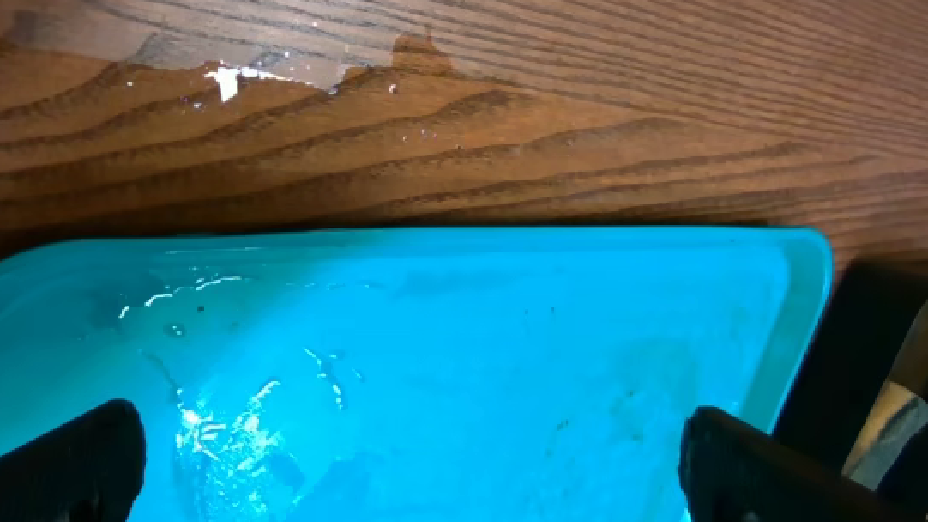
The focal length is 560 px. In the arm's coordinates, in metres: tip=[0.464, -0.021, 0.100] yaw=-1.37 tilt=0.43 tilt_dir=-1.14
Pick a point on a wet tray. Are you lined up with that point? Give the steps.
Wet tray: at (376, 370)
Going straight down, the gripper lands at: (284, 238)
Gap right in the picture ~ 0.033 m
Gap up in the picture ~ -0.063 m
Picture right, in the arm's axes = (cos(yaw), sin(yaw)) = (cos(-1.37), sin(-1.37)) = (0.199, -0.980)
Picture up, in the arm's axes = (-sin(yaw), cos(yaw)) = (0.980, 0.199)
Move = gap right * picture right + gap up * picture up = 0.033 * (0.199, -0.980) + (-0.063) * (0.980, 0.199) = (-0.055, -0.045) m
Goal = tip + move = (0.464, -0.021) + (-0.055, -0.045) = (0.409, -0.066) m
Length of the move = sqrt((-0.055)**2 + (-0.045)**2) = 0.071 m
Lined up (within 0.02 m)? 0.071 >= 0.02, so no
